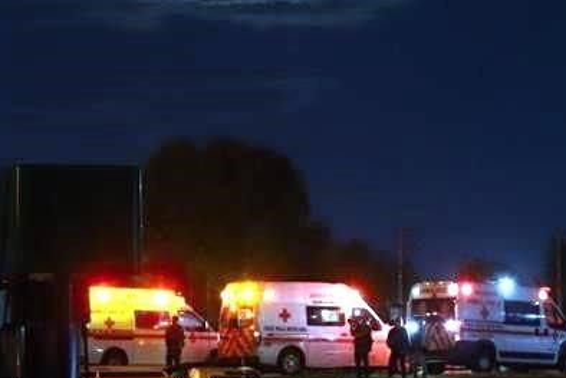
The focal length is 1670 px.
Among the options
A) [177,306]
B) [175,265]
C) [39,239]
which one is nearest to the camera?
[39,239]

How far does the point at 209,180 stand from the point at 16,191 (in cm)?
6002

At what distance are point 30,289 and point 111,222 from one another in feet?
3.82

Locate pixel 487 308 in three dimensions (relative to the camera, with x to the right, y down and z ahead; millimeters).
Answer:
(5336, 3124, 44581)

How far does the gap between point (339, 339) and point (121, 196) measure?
24.5m

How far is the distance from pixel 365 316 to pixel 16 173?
2530 centimetres

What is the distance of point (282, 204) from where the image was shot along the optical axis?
7903cm

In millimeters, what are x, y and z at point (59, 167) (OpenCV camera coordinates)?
(-2349, -226, 17528)

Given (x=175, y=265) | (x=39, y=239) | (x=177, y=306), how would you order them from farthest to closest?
(x=175, y=265), (x=177, y=306), (x=39, y=239)

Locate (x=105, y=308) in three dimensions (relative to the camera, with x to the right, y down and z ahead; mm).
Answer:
(-4082, 2754, 38457)

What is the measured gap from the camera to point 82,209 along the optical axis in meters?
17.5

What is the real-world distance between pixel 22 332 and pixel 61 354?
49 cm

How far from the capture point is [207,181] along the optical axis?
7745 cm

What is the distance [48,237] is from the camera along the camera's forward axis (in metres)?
17.5

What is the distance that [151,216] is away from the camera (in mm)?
77029

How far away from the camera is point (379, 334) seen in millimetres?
42585

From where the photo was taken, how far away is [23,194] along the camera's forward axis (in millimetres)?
17433

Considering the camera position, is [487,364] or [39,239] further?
[487,364]

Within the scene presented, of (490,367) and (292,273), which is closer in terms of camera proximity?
(490,367)

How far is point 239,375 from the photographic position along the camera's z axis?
84.3 feet

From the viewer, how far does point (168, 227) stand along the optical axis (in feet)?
252

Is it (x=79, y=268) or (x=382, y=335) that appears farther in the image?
(x=382, y=335)

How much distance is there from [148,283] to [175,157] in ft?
118
